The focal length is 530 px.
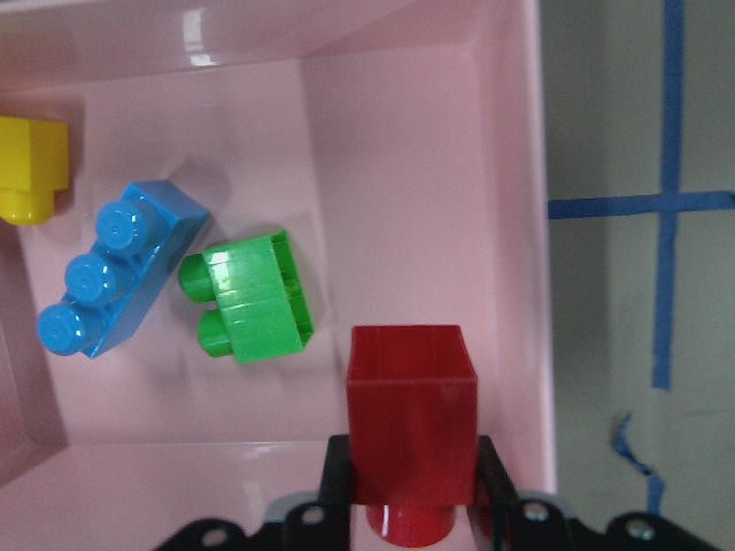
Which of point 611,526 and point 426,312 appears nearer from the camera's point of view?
point 611,526

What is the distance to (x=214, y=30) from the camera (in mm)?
229

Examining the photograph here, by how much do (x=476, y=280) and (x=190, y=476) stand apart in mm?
200

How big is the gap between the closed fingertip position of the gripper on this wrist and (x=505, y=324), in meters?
0.125

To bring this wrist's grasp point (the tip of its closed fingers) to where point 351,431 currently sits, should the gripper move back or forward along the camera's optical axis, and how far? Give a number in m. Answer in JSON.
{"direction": "back", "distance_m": 0.027}

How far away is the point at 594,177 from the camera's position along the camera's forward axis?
0.278 meters

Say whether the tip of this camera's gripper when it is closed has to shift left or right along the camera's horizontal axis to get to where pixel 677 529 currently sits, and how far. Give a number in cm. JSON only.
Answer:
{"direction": "right", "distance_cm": 4.8}

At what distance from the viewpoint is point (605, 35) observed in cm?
26.4

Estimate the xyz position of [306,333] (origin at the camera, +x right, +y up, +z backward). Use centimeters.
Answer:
(-3.5, -3.1, -28.9)

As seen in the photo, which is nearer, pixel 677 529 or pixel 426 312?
pixel 677 529

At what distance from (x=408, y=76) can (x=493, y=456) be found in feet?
0.664

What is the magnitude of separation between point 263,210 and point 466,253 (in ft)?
0.376

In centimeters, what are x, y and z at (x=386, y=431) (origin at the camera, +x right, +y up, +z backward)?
(0.4, -3.8, -13.1)

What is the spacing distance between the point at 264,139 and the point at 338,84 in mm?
49

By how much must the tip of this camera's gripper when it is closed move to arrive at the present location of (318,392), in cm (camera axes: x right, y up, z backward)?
(-4.2, -1.2, -15.8)

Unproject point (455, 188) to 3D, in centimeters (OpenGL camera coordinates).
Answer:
(4.5, 4.6, -28.5)

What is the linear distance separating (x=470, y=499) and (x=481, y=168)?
187 mm

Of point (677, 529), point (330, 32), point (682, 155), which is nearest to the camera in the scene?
point (677, 529)

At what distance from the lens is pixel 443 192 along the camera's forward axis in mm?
286

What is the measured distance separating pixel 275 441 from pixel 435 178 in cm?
18.5

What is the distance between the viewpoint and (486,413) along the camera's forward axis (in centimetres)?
30.9

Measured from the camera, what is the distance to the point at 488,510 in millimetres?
122

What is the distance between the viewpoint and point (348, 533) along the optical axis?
0.109 metres

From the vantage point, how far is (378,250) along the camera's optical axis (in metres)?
0.296

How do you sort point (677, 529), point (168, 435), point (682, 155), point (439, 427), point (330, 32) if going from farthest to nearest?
1. point (168, 435)
2. point (682, 155)
3. point (330, 32)
4. point (439, 427)
5. point (677, 529)

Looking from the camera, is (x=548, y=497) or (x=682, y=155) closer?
(x=548, y=497)

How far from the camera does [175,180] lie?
0.299m
